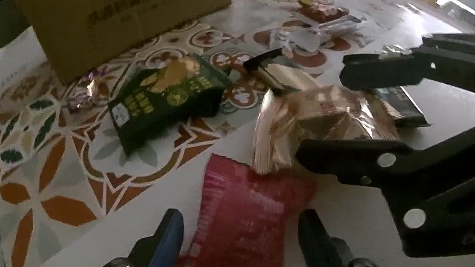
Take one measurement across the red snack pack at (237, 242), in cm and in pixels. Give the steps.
True size ≈ 3.9 cm
Endpoints: (196, 229), (283, 257)
Size in pixels = √((283 − 196)² + (257 − 229)²) = 91 px
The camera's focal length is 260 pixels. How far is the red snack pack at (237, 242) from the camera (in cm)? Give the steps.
Distance = focal length × true size / size in pixels = 260 × 3.9 / 91 = 11.1 cm
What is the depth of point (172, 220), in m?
0.103
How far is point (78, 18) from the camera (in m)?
0.191
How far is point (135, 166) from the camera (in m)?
0.159
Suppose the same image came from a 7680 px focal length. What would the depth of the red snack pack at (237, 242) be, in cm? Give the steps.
Distance = focal length × true size / size in pixels = 7680 × 3.9 / 91 = 329.1 cm
